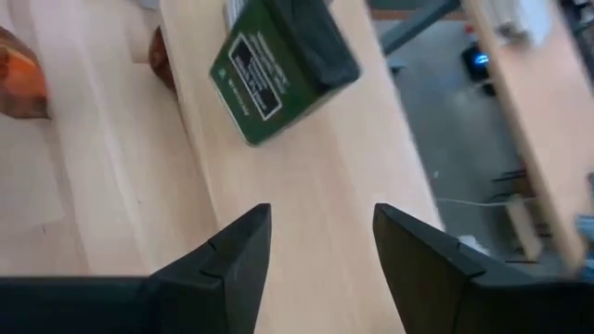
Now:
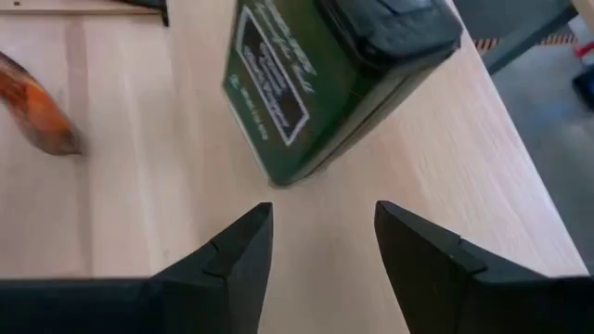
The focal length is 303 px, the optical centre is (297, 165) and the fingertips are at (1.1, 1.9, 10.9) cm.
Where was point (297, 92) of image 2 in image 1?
[275, 92]
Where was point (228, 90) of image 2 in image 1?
[215, 78]
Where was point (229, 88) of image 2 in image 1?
[216, 77]
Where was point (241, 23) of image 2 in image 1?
[235, 42]
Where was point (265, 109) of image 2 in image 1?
[249, 96]
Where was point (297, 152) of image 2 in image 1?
[270, 125]
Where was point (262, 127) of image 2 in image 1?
[244, 107]
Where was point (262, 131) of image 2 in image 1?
[244, 109]
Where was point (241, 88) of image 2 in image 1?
[228, 79]
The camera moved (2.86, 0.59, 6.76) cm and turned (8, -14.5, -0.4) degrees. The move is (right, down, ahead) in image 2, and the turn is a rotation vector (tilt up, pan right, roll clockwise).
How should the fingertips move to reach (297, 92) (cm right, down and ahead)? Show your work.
In image 1: (275, 92)
Lens distortion: small
Without the rotation = (275, 92) rotated by (-8, 14.5, 0.4) degrees = (352, 135)
Parallax in x = 352 - 297 = 55 px
Pixels from centre = 352 - 297 = 55 px
Depth = (focal length * move right - pixels from centre * move ahead) / parallax = (303 * 2.86 - 55 * 6.76) / 55 = (866.58 - 371.8) / 55 = 494.78 / 55 = 9.0 cm
Right of the camera = (x - centre x) * depth / focal length = (297 - 297) * 9.0 / 303 = 0.0 cm
Down from the camera = (y - centre y) * depth / focal length = (92 - 165) * 9.0 / 303 = -2.2 cm
From the fingertips = (right, down, depth) - fingertips = (0.0, -2.2, 9.0) - (1.1, 1.9, 10.9) = (-1.1, -4.1, -1.9) cm
Between the fingers? no
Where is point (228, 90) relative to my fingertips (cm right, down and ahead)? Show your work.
In image 1: (215, 78)
Lens distortion: small
Without the rotation = (215, 78) rotated by (-8, 14.5, 0.4) degrees = (295, 124)
Parallax in x = 295 - 228 = 67 px
Pixels from centre = 295 - 297 = -2 px
Depth = (focal length * move right - pixels from centre * move ahead) / parallax = (303 * 2.86 - (-2) * 6.76) / 67 = (866.58 - (-13.52)) / 67 = 880.1 / 67 = 13.1 cm
Right of the camera = (x - centre x) * depth / focal length = (228 - 297) * 13.1 / 303 = -3.0 cm
Down from the camera = (y - centre y) * depth / focal length = (90 - 165) * 13.1 / 303 = -3.2 cm
From the fingertips = (right, down, depth) - fingertips = (-3.0, -3.2, 13.1) - (1.1, 1.9, 10.9) = (-4.1, -5.1, 2.2) cm
Between the fingers? no
